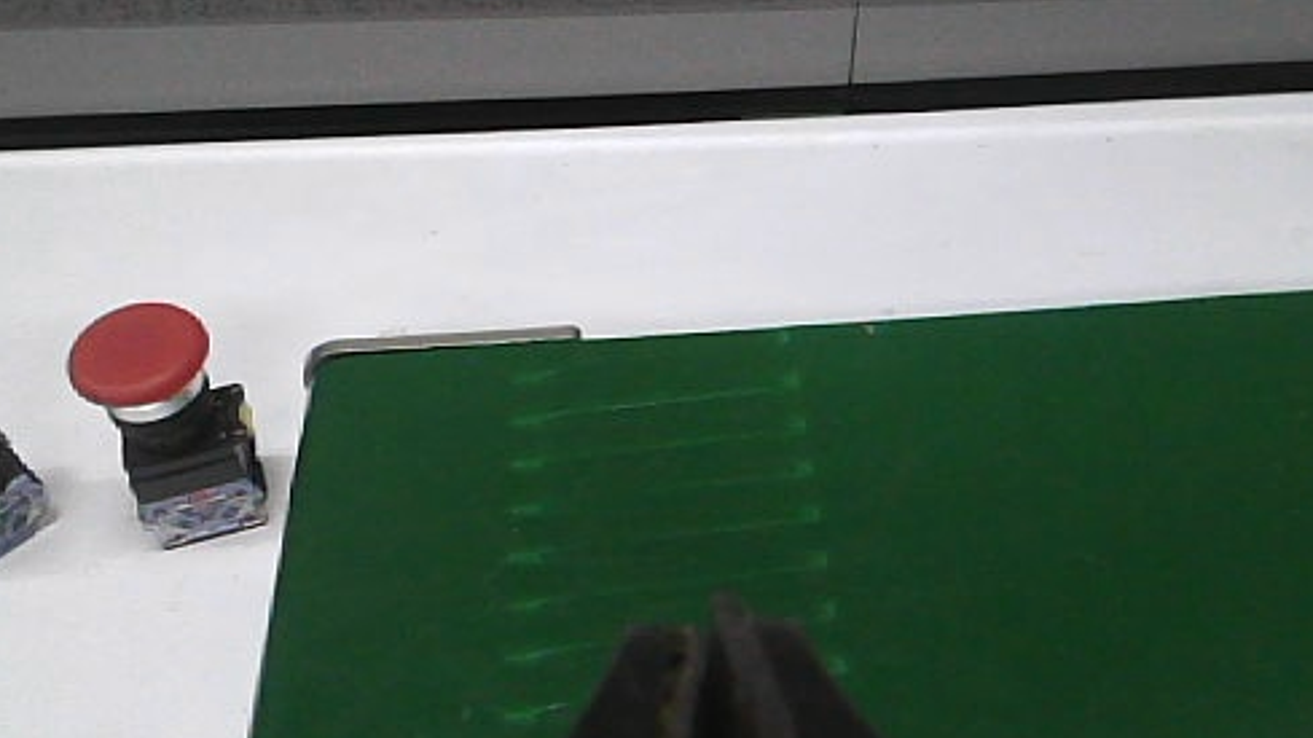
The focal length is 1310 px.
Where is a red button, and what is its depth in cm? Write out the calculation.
Position in the image: (140, 352)
Endpoints: (71, 355), (205, 355)
Size in the image = 205 - 71 = 134 px
Physical size ≈ 3.7 cm
Distance = focal length · physical size / size in the image = 1310 · 3.7 / 134 = 36.2 cm
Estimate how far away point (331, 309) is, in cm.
48.7
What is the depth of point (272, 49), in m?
0.526
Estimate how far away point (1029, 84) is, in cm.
55.8
